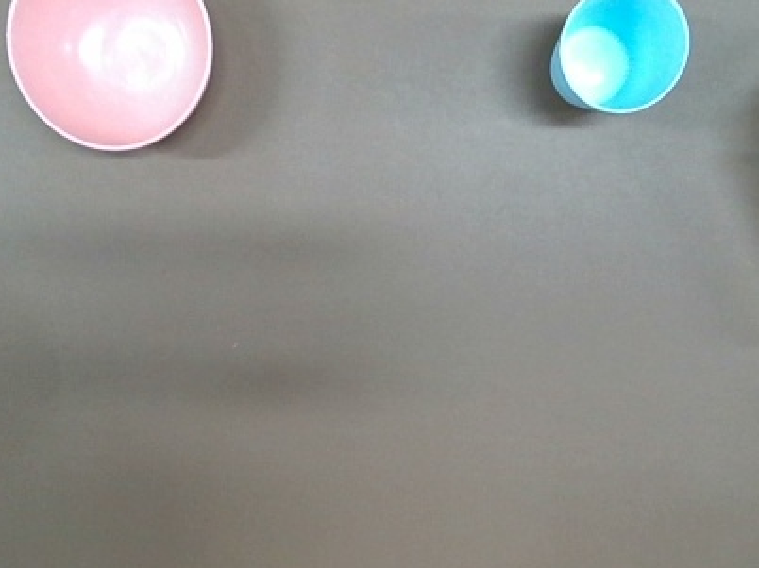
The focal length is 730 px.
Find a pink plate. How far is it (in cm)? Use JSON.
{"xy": [108, 33], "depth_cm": 50.6}
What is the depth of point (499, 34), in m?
0.51
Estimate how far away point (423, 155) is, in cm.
53.0
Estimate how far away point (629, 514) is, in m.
0.58
